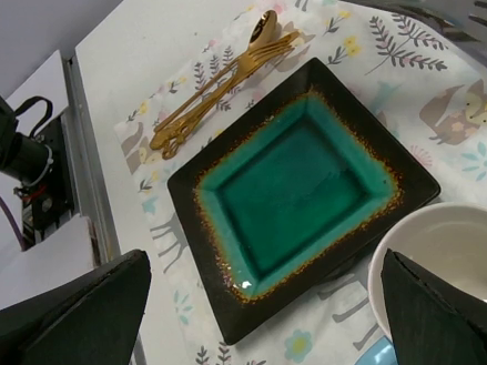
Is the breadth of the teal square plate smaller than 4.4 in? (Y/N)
N
